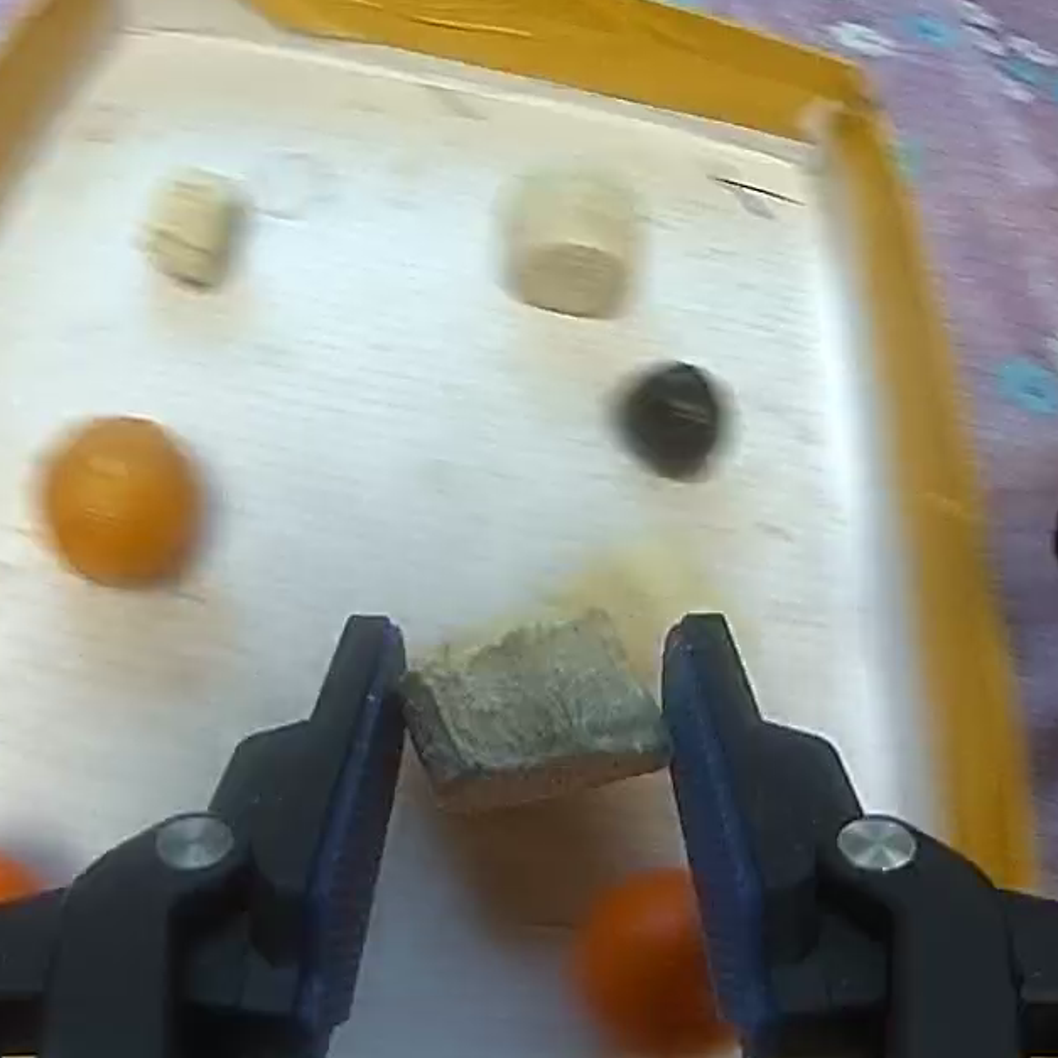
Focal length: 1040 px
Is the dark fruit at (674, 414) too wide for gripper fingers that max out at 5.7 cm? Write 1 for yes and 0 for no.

0

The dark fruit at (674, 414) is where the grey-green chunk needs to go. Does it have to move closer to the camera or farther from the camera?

farther

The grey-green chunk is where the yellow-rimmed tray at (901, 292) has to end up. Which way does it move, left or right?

left

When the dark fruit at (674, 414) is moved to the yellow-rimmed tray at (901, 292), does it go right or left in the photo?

right

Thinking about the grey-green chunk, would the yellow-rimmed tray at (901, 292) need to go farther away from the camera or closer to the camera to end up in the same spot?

closer

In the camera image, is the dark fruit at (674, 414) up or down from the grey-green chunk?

up

